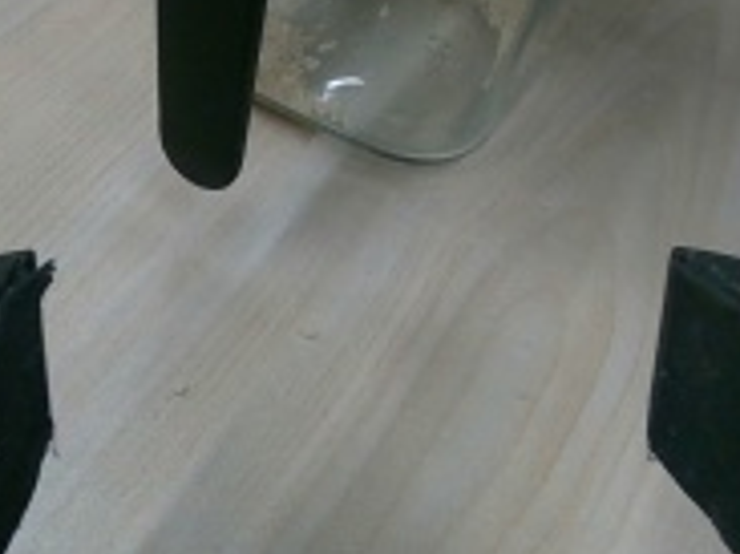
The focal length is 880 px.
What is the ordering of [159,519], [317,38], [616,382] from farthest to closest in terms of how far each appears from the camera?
[317,38], [616,382], [159,519]

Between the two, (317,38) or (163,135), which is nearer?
(163,135)

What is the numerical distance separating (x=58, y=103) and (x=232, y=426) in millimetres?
82

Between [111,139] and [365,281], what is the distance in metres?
0.060

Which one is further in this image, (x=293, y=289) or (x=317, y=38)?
(x=317, y=38)

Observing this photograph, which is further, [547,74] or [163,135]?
[547,74]

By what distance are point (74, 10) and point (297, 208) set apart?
76mm

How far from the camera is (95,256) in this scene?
159 millimetres

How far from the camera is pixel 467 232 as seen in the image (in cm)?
17.3

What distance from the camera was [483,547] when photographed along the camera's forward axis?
0.139 m

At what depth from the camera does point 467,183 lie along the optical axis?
180 millimetres

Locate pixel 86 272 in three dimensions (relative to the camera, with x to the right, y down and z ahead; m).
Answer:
(-0.052, -0.001, 0.157)

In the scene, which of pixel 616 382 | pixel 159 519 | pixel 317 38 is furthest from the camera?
pixel 317 38

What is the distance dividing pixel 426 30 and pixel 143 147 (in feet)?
0.238

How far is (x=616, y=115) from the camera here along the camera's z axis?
0.645 feet

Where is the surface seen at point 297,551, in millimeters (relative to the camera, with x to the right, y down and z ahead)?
(-11, 42, 135)

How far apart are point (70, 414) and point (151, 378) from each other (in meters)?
0.014

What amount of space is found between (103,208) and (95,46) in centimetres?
4.6

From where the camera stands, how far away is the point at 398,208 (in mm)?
174

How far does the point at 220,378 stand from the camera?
0.488ft

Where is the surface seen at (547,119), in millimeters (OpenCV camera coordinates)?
(38, -34, 193)

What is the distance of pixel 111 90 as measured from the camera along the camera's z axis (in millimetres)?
182

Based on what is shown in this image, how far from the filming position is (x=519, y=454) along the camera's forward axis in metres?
0.149
